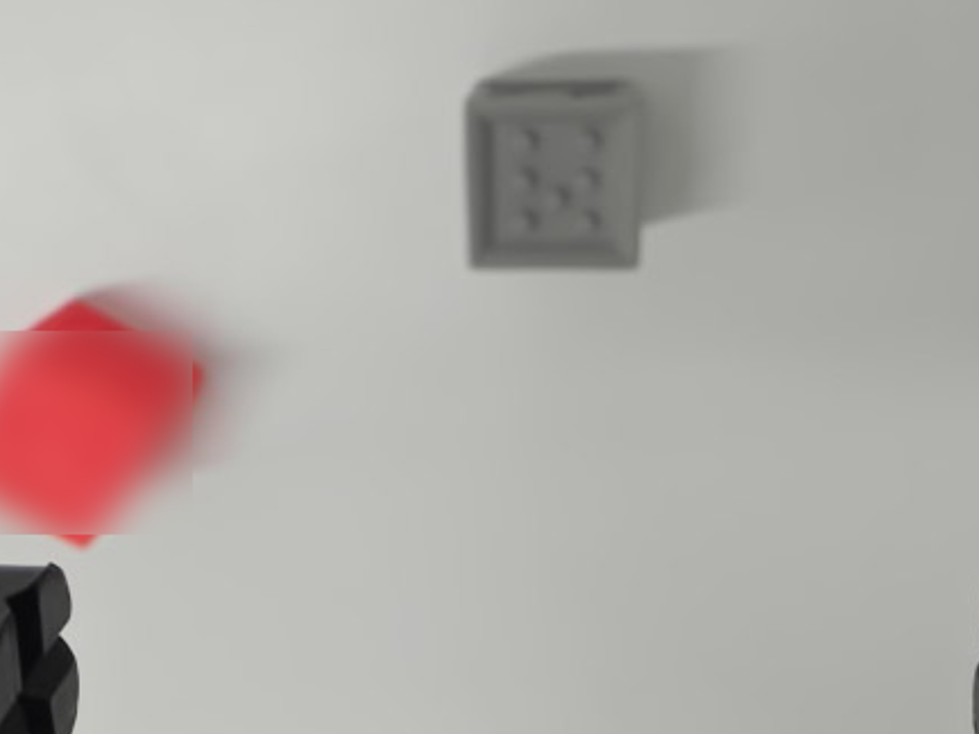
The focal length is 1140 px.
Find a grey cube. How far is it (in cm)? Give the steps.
Position in the image: (549, 143)
Edges: (470, 173), (637, 173)
Span in pixels = 637 - 470 = 167 px
Real span ≈ 5.2 cm
Depth = focal length · real span / span in pixels = 1140 · 5.2 / 167 = 35.5 cm
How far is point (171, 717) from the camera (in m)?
0.477
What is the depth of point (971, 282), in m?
0.418
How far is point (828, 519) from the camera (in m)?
0.447
